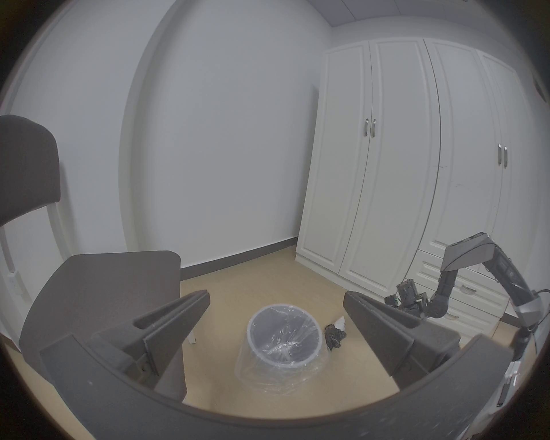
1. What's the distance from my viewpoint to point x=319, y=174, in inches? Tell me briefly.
Relative to the camera, point x=319, y=174 sits at a depth of 39.2 in.
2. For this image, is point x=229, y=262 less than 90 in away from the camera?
Yes.
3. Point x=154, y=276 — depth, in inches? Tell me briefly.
The range from the camera to point x=154, y=276 is 9.9 in.
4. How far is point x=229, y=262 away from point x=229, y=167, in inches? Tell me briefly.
The distance of point x=229, y=262 from point x=229, y=167 is about 25.7 in.
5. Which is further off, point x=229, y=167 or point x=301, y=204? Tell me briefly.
As for point x=229, y=167 and point x=301, y=204, the farther away is point x=301, y=204.
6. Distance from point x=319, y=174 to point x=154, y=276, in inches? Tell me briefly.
Taking depth into account, point x=154, y=276 and point x=319, y=174 are 40.8 in apart.
